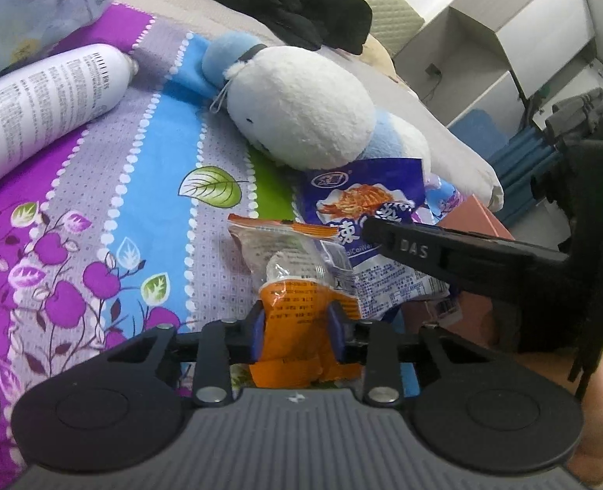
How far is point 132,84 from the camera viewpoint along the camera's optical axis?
19.6 centimetres

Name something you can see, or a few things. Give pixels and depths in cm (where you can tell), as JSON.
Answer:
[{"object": "white spray can", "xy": [49, 107]}, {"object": "purple snack packet", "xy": [361, 205], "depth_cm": 24.2}, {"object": "flowered bedsheet", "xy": [104, 213], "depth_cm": 13.8}, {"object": "orange snack packet", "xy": [299, 291], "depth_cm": 14.9}]

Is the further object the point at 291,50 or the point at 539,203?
the point at 539,203

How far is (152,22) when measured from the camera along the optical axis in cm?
19.3

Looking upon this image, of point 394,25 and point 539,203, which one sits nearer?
point 394,25

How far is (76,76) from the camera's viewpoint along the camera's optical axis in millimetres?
117

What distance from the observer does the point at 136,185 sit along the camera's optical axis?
0.162 m

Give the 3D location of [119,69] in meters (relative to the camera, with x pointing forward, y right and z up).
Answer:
(0.153, -0.132, 0.127)

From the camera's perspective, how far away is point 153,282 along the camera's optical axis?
0.142m

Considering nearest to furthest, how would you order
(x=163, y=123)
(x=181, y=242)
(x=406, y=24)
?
(x=181, y=242)
(x=163, y=123)
(x=406, y=24)

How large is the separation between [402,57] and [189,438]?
86.43 inches

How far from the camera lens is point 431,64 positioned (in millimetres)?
1704

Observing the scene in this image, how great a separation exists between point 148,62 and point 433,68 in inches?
87.07

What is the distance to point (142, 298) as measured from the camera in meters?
0.134

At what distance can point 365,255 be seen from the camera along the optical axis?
0.221 metres

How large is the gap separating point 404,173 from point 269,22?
1.247 feet

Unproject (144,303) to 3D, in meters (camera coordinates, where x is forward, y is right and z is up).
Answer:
(0.133, -0.081, -0.030)

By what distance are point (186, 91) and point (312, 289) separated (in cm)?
21.2
